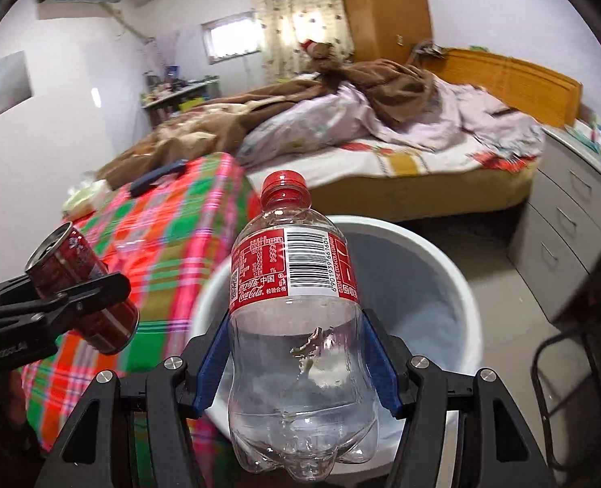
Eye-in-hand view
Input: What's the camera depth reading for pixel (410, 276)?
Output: Approx. 23.7 cm.
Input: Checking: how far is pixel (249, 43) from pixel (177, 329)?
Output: Approx. 284.9 cm.
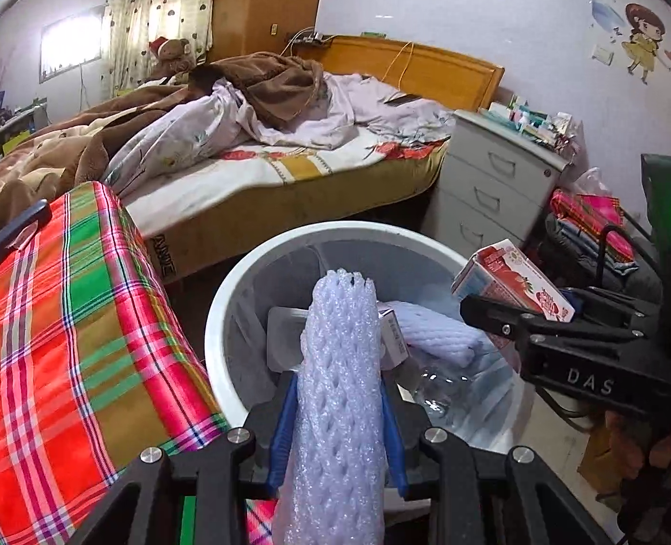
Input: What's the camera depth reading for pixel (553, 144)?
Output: Approx. 72.8 cm.
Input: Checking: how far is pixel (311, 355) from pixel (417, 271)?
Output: Approx. 20.6 cm.
